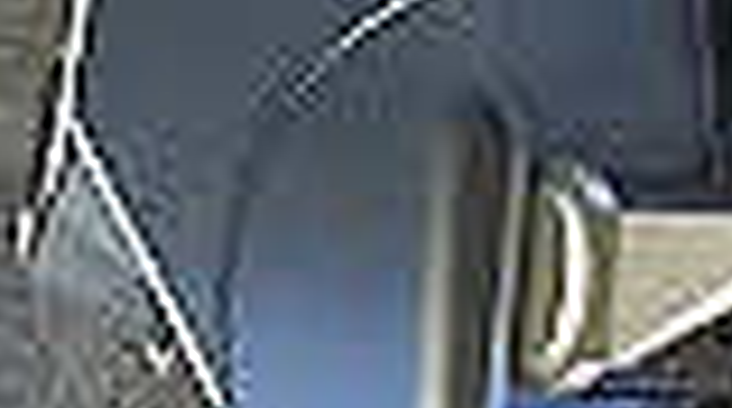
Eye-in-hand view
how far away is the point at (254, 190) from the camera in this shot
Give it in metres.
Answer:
0.436
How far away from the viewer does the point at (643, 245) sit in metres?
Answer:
0.357
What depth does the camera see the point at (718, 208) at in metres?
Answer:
0.419
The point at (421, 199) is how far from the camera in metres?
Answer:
0.461
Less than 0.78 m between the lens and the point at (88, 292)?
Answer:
yes
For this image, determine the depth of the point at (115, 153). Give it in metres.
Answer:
0.421
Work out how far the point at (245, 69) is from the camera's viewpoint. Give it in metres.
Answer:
0.443
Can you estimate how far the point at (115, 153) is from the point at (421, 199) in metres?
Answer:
0.156
